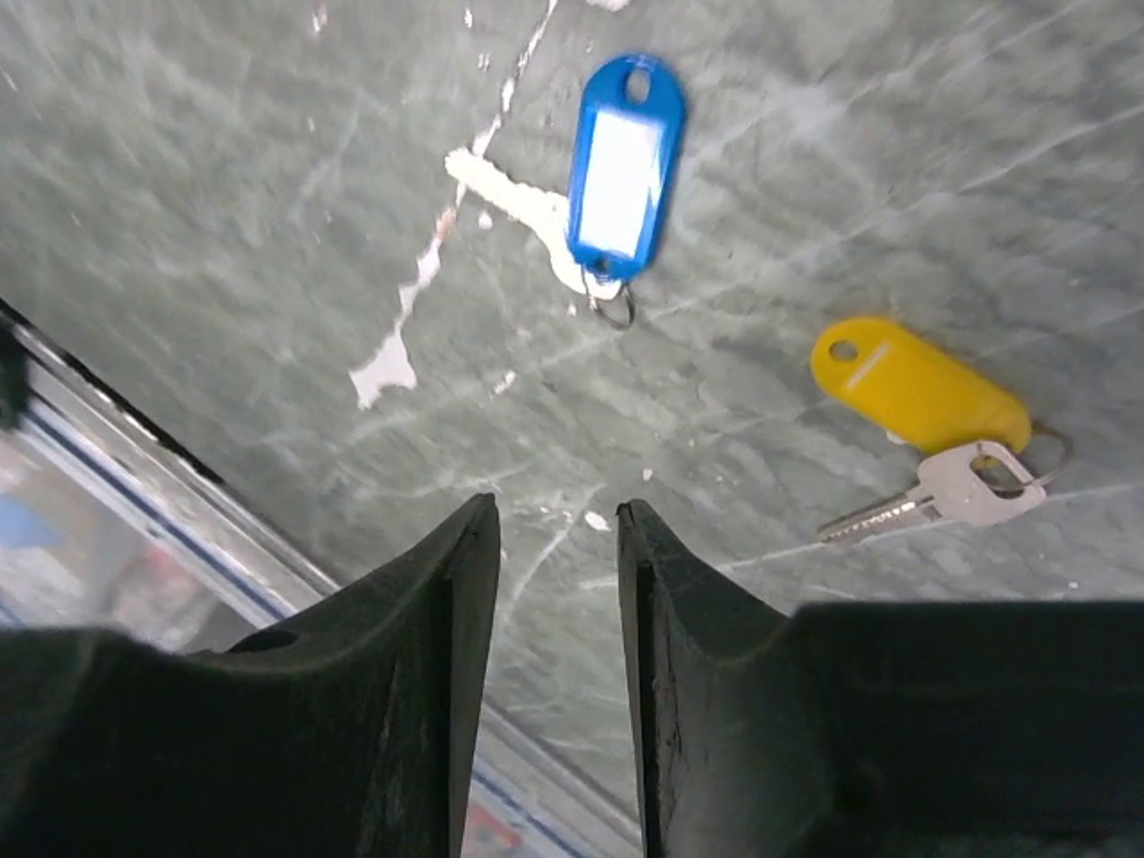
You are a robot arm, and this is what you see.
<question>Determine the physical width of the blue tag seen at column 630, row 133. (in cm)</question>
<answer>2.3 cm</answer>
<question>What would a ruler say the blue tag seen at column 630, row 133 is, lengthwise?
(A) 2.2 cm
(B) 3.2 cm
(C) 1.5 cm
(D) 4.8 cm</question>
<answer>D</answer>
